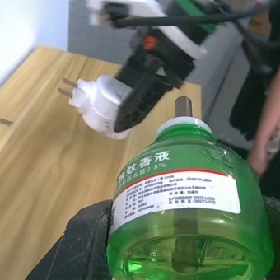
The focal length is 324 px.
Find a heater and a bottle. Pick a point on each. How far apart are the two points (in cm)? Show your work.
Heater: at (100, 105), depth ~ 31.0 cm
Bottle: at (183, 224), depth ~ 7.2 cm
Offset across the image ~ 10.2 cm
Depth offset = 31.0 - 7.2 = 23.8 cm
Distance = sqrt(offset across the image**2 + depth offset**2) = sqrt(10.2**2 + 23.8**2) = 25.9 cm
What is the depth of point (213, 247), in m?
0.076
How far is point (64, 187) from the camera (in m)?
0.332
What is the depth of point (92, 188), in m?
0.336
